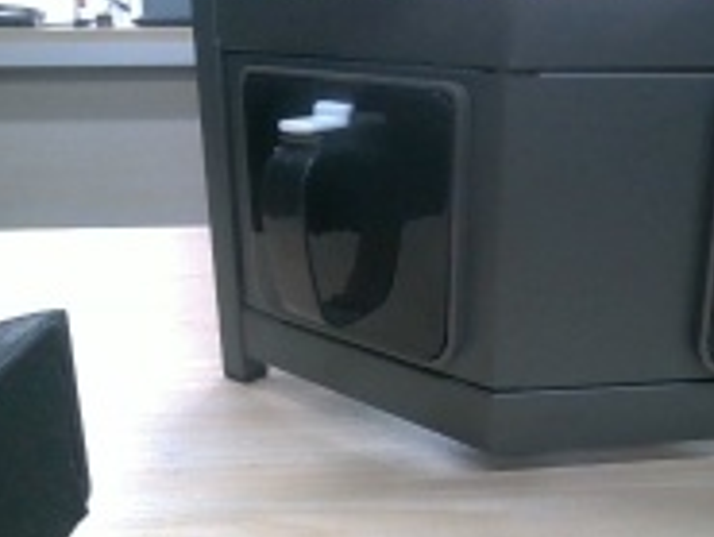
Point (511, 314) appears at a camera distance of 21 cm.
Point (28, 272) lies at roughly 44 cm from the camera.
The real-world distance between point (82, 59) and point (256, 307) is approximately 141 cm.
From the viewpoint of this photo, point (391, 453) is 24 cm away.
